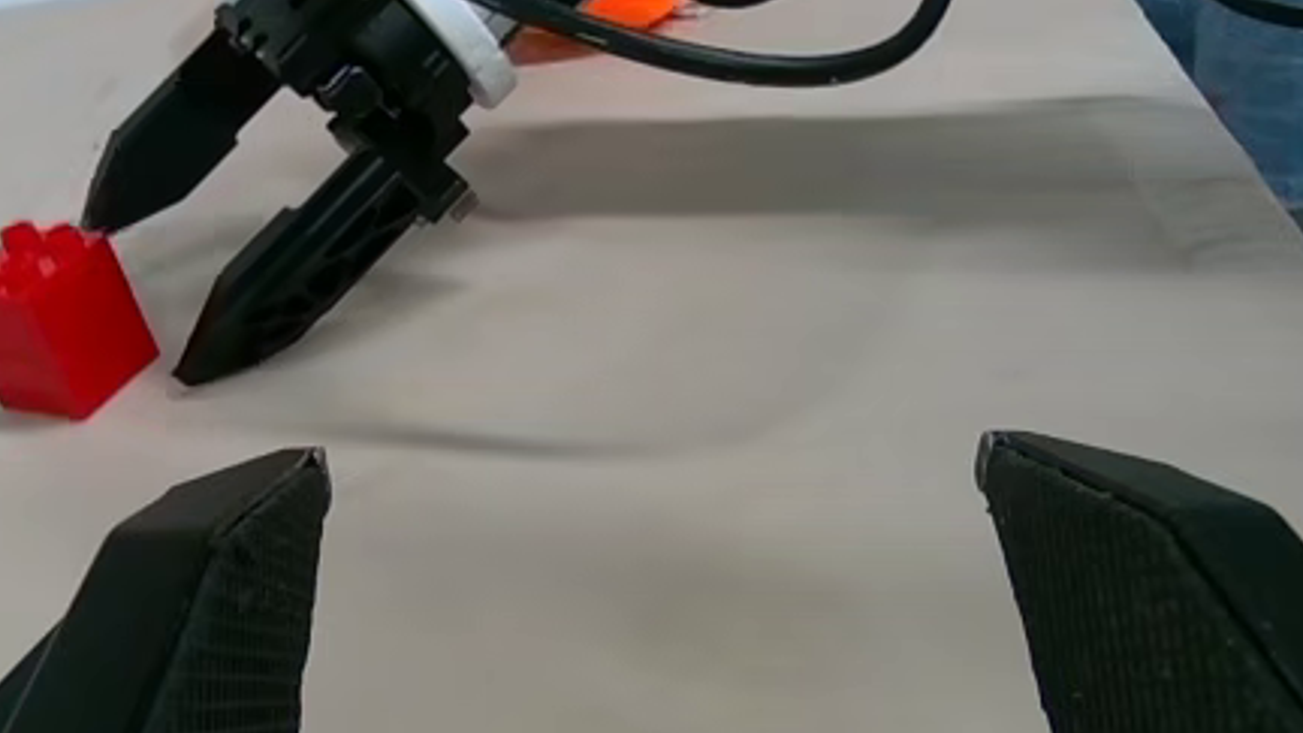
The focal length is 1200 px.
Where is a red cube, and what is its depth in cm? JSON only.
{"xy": [46, 312], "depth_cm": 28.3}
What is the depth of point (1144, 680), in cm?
7.6
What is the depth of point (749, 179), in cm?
33.6
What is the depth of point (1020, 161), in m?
0.317
